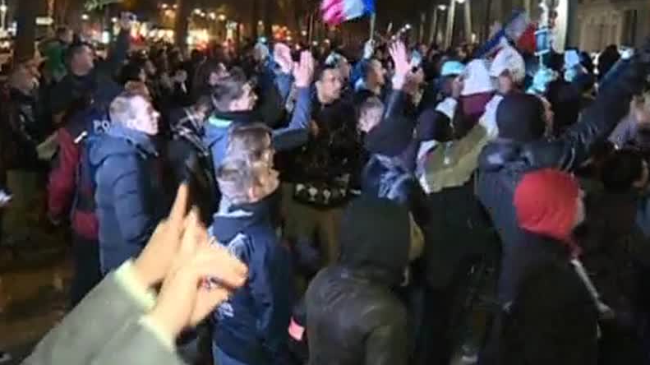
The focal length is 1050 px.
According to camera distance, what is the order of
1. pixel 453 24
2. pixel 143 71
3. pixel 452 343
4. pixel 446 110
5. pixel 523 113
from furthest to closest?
pixel 453 24
pixel 143 71
pixel 446 110
pixel 452 343
pixel 523 113

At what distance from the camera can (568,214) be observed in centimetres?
362

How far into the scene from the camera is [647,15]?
38.0 meters

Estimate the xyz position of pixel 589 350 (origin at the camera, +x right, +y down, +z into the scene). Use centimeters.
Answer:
(79, 51, 318)

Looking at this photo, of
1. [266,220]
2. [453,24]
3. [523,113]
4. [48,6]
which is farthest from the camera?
[48,6]

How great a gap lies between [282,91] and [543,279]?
576cm

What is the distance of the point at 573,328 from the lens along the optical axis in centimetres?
313

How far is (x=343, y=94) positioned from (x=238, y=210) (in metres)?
4.29

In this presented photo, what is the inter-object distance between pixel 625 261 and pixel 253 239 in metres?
2.03

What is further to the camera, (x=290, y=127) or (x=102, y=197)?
(x=290, y=127)

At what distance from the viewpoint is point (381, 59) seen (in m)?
9.76

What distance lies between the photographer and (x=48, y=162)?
9.97m

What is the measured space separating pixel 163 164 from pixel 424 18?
7303 mm

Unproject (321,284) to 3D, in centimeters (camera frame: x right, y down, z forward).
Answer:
(-1, 33, 344)

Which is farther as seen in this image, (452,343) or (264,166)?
(452,343)

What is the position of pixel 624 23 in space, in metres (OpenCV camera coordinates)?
(10.34, -5.50, 36.90)

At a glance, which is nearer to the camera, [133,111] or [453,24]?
[133,111]

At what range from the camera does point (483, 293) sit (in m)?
8.52

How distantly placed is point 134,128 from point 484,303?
3835mm

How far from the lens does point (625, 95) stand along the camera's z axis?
6319mm

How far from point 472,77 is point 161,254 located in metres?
5.90

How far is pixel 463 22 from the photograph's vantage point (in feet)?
42.6

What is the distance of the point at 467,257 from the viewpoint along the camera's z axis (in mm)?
6536
